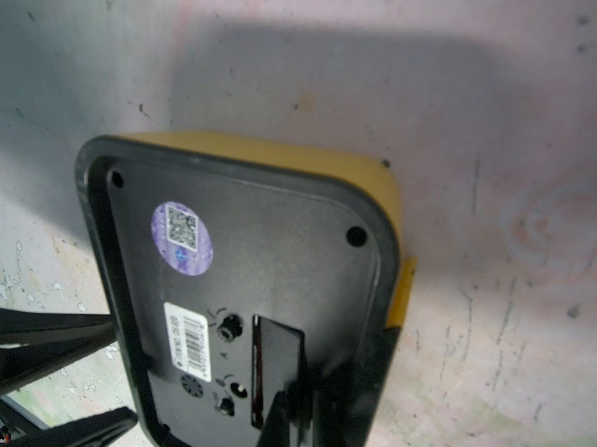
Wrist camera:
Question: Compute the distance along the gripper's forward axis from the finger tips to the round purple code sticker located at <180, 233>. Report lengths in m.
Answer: 0.016

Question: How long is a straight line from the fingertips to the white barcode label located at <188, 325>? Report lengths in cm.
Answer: 4.6

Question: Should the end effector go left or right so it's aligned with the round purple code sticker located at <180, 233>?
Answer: left

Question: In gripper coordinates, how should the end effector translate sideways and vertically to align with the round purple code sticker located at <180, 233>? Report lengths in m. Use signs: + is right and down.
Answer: [-0.036, -0.052]

